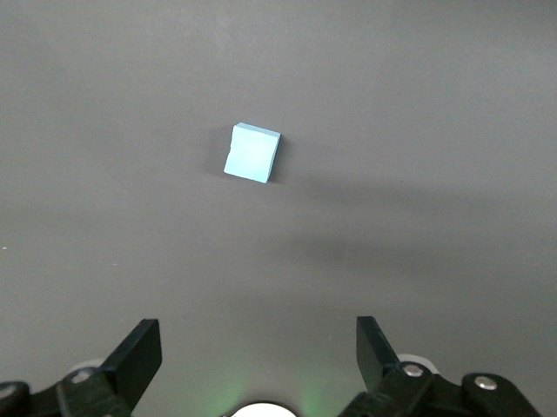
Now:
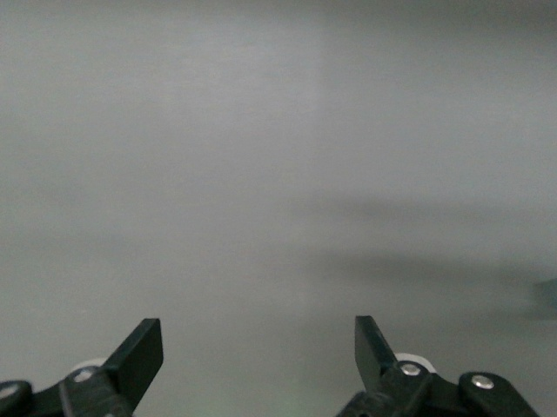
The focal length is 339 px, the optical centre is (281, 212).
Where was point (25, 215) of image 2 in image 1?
[56, 161]
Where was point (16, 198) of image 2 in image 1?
[46, 141]
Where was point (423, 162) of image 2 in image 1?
[485, 120]
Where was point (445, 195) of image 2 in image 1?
[502, 156]
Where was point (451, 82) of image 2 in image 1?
[527, 33]
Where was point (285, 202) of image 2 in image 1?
[339, 156]
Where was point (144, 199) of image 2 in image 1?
[189, 147]
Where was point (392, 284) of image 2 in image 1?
[438, 244]
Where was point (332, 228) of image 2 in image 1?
[384, 185]
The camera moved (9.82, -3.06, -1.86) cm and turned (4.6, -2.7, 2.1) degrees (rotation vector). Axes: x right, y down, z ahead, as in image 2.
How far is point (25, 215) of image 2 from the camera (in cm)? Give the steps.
Same point in image 1: (56, 161)
Lens distortion: small
With the camera's turn undone = (56, 161) rotated by (-4.6, 2.7, -2.1) degrees = (79, 197)
Parallax in x = 79 - 25 = 54 px
Pixels from centre = 79 - 281 = -202 px
Depth = (focal length × move right - pixels from centre × move ahead) / parallax = (339 × 9.82 - (-202) × (-1.86)) / 54 = (3328.98 - 375.72) / 54 = 2953.26 / 54 = 54.7 cm
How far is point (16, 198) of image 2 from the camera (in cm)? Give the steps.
Same point in image 1: (46, 141)
Lens distortion: small
With the camera's turn undone = (46, 141) rotated by (-4.6, 2.7, -2.1) degrees = (70, 179)
Parallax in x = 70 - 16 = 54 px
Pixels from centre = 70 - 281 = -211 px
Depth = (focal length × move right - pixels from centre × move ahead) / parallax = (339 × 9.82 - (-211) × (-1.86)) / 54 = (3328.98 - 392.46) / 54 = 2936.52 / 54 = 54.4 cm
